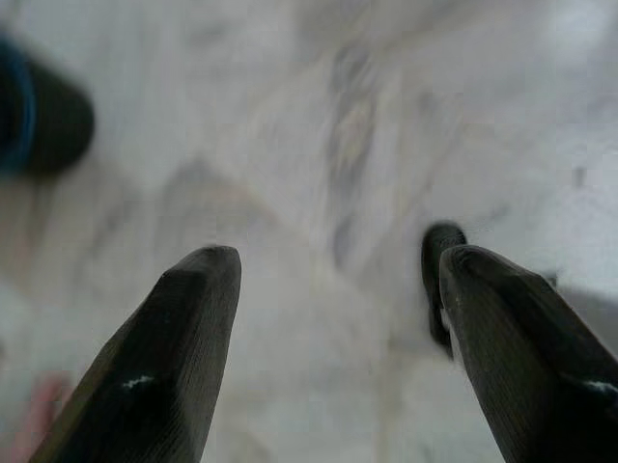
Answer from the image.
The spot at (314,127) has a depth from the camera of 27 inches.
The spot at (189,171) lies at roughly 31 inches from the camera.
The range from the camera to the spot at (251,23) is 30 inches.
The estimated distance from the spot at (509,240) to the spot at (427,224) is 5 inches.
The range from the camera to the spot at (509,240) is 24 inches.
Measured from the camera, the spot at (333,179) is 27 inches away.
